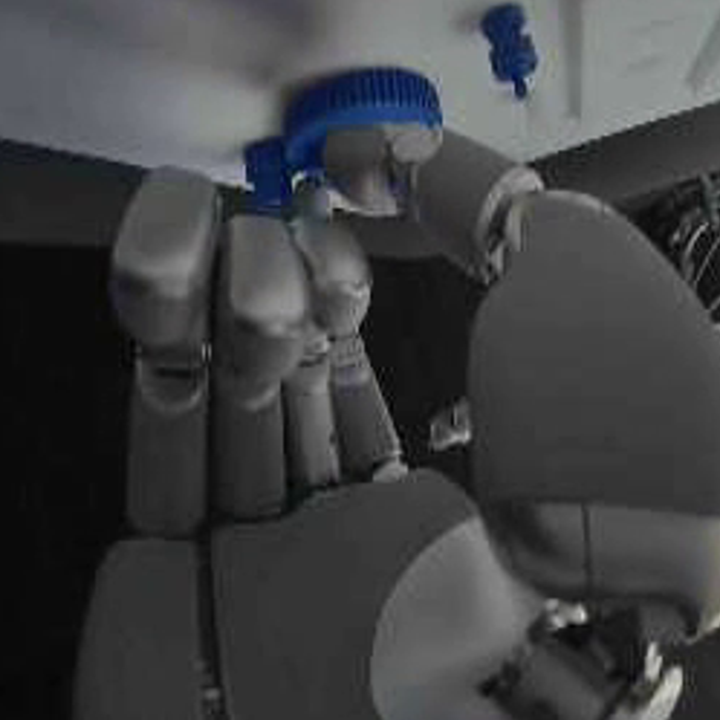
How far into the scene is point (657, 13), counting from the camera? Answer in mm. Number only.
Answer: 76
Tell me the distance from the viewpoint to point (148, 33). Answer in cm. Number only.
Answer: 7.4
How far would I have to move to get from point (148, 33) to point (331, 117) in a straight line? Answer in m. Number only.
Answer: 0.057
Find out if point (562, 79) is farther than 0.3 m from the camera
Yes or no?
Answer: No
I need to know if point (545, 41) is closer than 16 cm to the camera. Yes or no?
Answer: Yes
